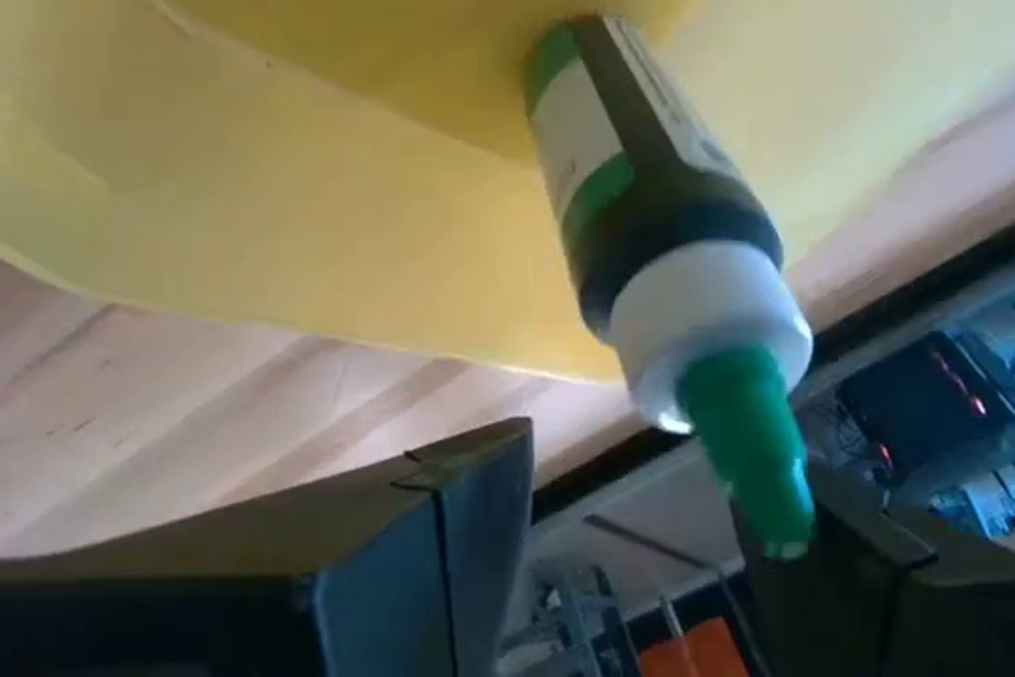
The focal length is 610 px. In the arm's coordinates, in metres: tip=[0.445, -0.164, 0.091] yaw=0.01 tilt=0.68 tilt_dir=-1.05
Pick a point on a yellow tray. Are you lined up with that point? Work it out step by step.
Yellow tray: at (249, 158)
Where the gripper would land if it went straight down: (491, 146)
Offset right in the image ≈ -0.057 m
Offset up in the image ≈ 0.010 m
Image right, in the arm's axes = (cos(yaw), sin(yaw)) = (cos(0.01), sin(0.01)) = (1.000, 0.010)
Image up, in the arm's axes = (-sin(yaw), cos(yaw)) = (-0.010, 1.000)
Move = offset right × image right + offset up × image up = -0.057 × (1.000, 0.010) + 0.010 × (-0.010, 1.000) = (-0.057, 0.009) m
New position = tip + move = (0.445, -0.164) + (-0.057, 0.009) = (0.388, -0.155) m
Length of the move = √((-0.057)² + 0.009²) = 0.058 m
Lined up (within 0.02 m)? 0.058 ≥ 0.02, so no
